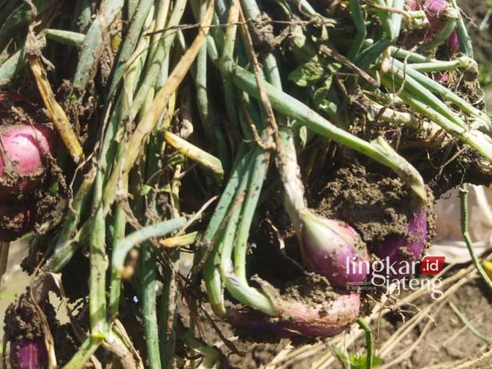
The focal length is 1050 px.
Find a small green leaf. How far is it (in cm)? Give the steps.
Pixel: (308, 72)
Endpoints: (292, 81), (322, 63)
Size in the image = sqrt((322 - 292)**2 + (81 - 63)**2) = 35 px
Real size ~ 1.5 cm
Depth = focal length * real size / size in the image = 1050 * 1.5 / 35 = 45.0 cm
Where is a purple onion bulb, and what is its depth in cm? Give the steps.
Pixel: (302, 318)
Endpoints: (232, 324), (359, 312)
Size in the image = sqrt((359 - 232)**2 + (324 - 312)**2) = 128 px
Real size ~ 5.4 cm
Depth = focal length * real size / size in the image = 1050 * 5.4 / 128 = 44.3 cm
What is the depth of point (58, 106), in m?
0.457
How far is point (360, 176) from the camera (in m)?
0.466
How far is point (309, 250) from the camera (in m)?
0.438
